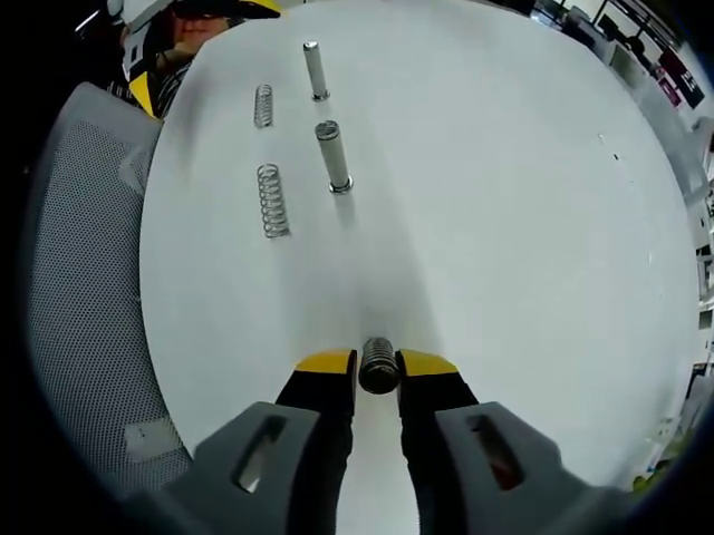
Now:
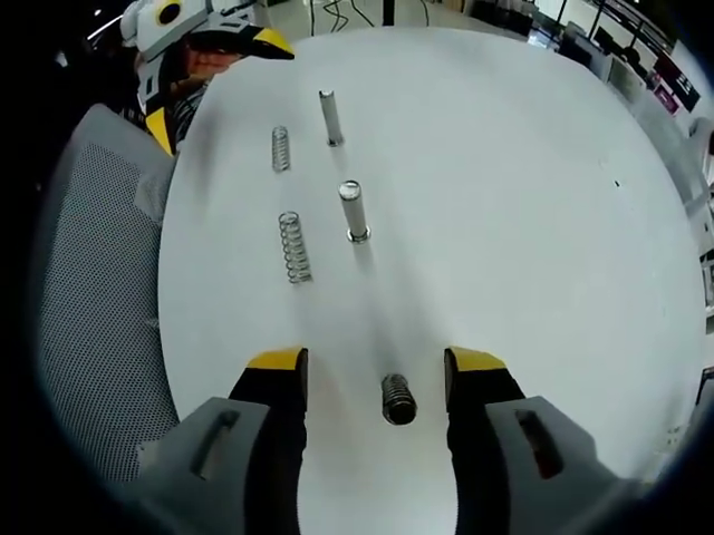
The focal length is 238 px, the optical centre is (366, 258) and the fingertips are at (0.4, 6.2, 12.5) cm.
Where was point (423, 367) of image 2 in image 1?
[407, 330]
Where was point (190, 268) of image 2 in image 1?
[169, 233]
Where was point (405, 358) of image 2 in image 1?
[388, 319]
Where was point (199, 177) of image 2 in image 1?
[183, 143]
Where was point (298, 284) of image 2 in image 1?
[276, 238]
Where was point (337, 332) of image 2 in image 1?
[315, 290]
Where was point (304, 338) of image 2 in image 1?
[280, 298]
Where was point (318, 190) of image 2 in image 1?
[300, 143]
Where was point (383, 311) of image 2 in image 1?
[364, 267]
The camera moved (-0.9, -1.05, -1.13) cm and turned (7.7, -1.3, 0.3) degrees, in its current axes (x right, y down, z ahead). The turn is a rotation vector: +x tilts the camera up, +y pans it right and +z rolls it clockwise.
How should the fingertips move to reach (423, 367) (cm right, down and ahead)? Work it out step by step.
In image 1: (407, 330)
Lens distortion: small
Without the rotation = (407, 330) rotated by (-7.7, 1.3, -0.3) degrees = (415, 367)
Parallax in x = 415 − 423 = -8 px, too small to triangulate
Depth by eye ≈ 14.0 cm
Right of the camera ≈ 3.7 cm
Down from the camera ≈ 7.1 cm
Offset = (right, down, depth) − fingertips = (3.7, 7.1, 14.0) − (0.4, 6.2, 12.5) = (3.3, 0.9, 1.5) cm
Between the fingers? maybe
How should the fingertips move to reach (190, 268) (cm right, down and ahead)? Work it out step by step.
In image 1: (169, 233)
Lens distortion: too large to triangulate
Depth by eye ≈ 17.1 cm
Right of the camera ≈ -16.0 cm
Down from the camera ≈ 0.9 cm
Offset = (right, down, depth) − fingertips = (-16.0, 0.9, 17.1) − (0.4, 6.2, 12.5) = (-16.4, -5.3, 4.6) cm
Between the fingers? no
